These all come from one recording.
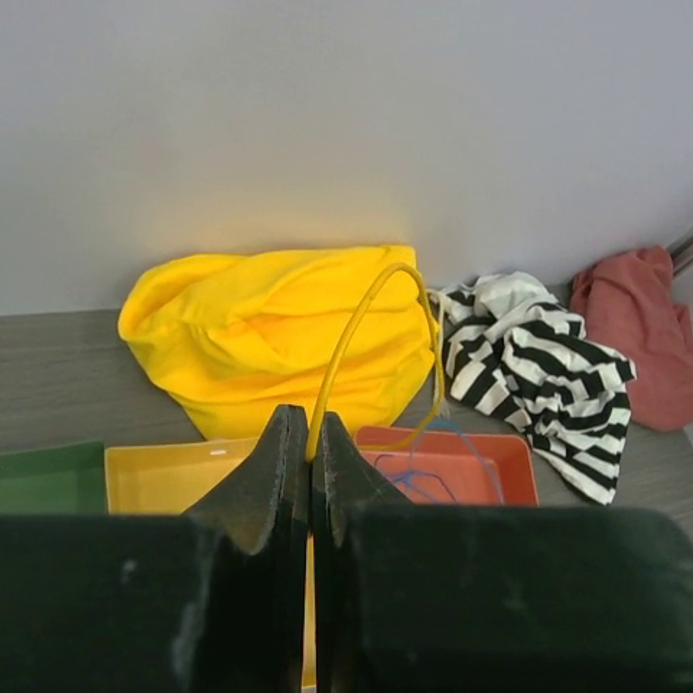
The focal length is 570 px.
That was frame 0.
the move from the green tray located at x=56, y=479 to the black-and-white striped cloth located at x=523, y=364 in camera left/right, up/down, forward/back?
right by 45.2 cm, up by 9.9 cm, forward by 11.2 cm
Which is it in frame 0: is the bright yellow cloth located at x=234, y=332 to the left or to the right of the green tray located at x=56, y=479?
right
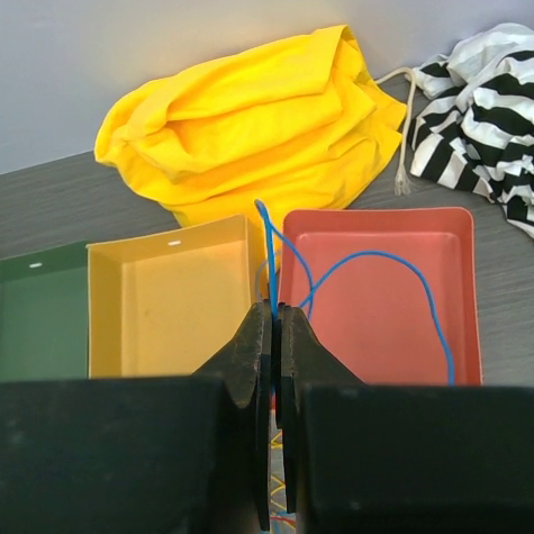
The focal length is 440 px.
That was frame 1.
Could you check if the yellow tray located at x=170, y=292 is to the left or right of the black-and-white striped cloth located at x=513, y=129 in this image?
left
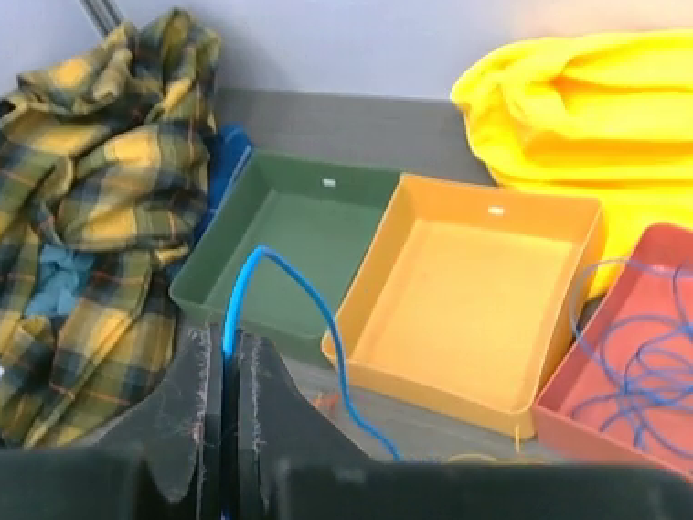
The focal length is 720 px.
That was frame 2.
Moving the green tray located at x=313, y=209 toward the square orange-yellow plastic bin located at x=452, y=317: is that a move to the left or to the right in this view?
right
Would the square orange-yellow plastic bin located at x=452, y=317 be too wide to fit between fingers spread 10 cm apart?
yes
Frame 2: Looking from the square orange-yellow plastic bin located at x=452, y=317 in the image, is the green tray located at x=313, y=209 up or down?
up
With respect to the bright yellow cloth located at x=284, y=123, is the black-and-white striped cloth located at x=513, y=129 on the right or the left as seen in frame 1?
right
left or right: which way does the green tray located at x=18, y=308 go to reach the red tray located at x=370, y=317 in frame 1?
right
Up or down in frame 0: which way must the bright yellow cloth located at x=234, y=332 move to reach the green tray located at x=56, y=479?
down
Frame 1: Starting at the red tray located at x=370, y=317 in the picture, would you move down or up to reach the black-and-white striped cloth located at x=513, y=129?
up
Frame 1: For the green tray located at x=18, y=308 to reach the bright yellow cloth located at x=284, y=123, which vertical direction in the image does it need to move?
up
